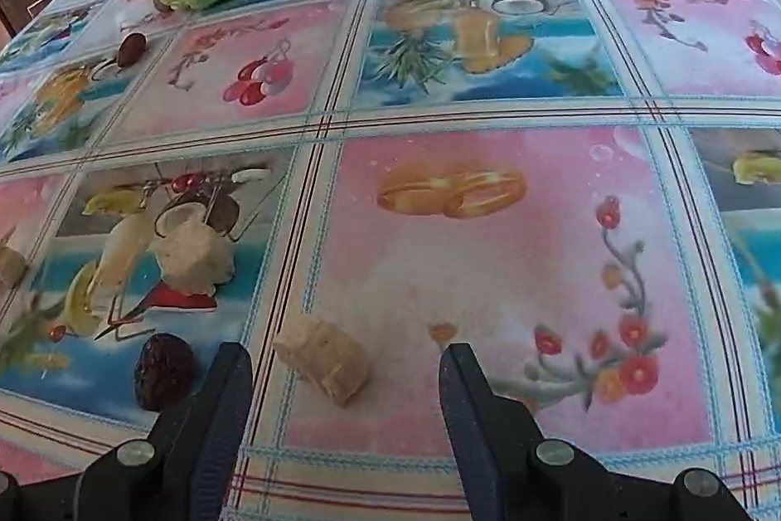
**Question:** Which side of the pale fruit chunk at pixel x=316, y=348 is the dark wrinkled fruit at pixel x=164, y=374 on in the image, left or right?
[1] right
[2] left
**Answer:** 2

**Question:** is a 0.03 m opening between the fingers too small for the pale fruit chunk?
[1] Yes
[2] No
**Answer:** 2

